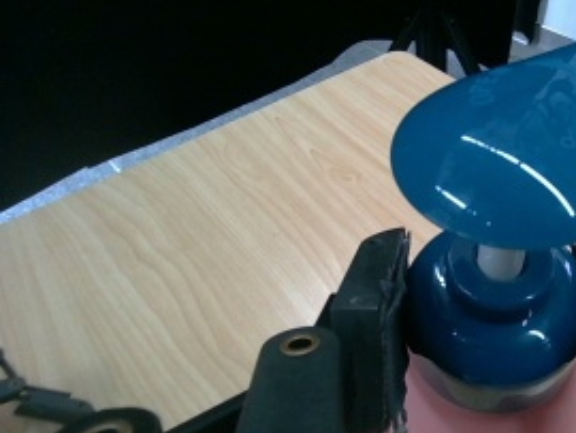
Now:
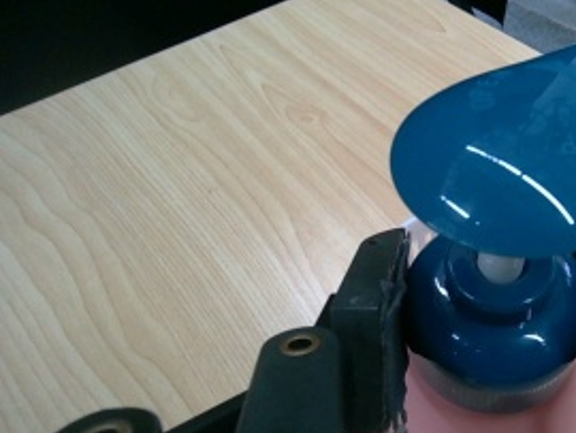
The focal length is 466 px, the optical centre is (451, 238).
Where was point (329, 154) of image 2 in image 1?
[365, 207]
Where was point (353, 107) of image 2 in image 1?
[382, 169]
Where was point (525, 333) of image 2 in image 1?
moved
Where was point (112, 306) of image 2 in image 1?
[206, 322]
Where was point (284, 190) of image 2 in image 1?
[331, 235]
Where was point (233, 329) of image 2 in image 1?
hidden
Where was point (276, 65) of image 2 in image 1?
[321, 134]
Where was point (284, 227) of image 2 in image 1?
[332, 264]
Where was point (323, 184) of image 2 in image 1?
[361, 231]
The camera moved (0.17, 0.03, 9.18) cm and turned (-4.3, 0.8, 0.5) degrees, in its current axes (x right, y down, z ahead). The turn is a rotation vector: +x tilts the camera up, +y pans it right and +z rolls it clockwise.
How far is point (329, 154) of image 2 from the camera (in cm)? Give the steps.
Same point in image 1: (365, 207)
Lens distortion: small
Without the rotation = (365, 207) rotated by (4.3, -0.8, -0.5) degrees = (357, 172)
Shift in x = 357 − 329 = 28 px
Pixels from centre = 357 − 451 = -94 px
Depth = (focal length × move right − pixels from centre × move ahead) / shift = (466 × 0.17 − (-94) × 9.18) / 28 = (79.22 − (-862.92)) / 28 = 942.14 / 28 = 33.6 cm
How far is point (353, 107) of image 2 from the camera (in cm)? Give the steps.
Same point in image 1: (382, 169)
Lens distortion: small
Without the rotation = (382, 169) rotated by (4.3, -0.8, -0.5) degrees = (374, 133)
Shift in y = 133 − 107 = 26 px
Pixels from centre = 133 − 238 = -105 px
Depth = (focal length × move down − pixels from centre × move ahead) / shift = (466 × 0.03 − (-105) × 9.18) / 26 = (13.98 − (-963.9)) / 26 = 977.88 / 26 = 37.6 cm
